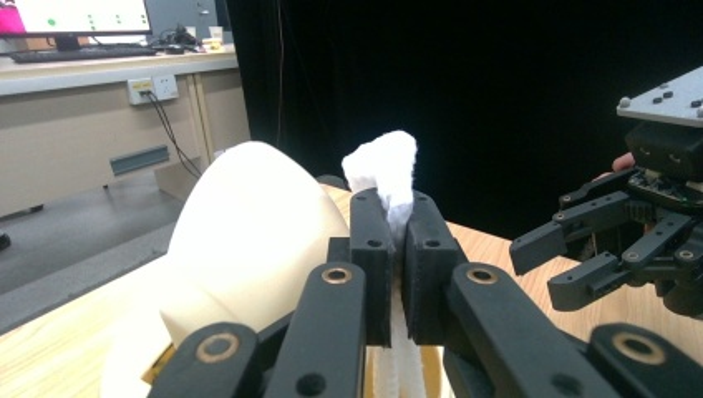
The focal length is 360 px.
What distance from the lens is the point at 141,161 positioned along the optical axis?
4.650ft

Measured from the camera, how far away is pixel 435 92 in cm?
129.2

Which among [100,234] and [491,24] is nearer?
[491,24]

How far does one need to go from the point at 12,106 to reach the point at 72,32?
1.657 feet

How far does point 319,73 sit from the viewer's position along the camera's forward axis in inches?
61.13

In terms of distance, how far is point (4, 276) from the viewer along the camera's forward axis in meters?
1.297

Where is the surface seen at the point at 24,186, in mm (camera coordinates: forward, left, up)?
(1148, 1054, 41)

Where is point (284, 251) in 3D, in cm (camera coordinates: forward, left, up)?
(10.5, 2.0, -1.5)

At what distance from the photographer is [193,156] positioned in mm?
1578

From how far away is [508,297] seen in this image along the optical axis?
64mm

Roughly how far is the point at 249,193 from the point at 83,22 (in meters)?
1.822

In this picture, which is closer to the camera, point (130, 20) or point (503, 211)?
point (503, 211)

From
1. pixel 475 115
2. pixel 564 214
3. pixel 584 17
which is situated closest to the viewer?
pixel 564 214

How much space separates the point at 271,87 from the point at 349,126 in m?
0.384

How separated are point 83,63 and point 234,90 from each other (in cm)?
57.7

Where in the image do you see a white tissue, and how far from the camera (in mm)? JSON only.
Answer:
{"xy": [390, 171], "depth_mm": 104}

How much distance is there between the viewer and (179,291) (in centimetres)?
8.7

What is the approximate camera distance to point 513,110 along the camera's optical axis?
3.742 feet
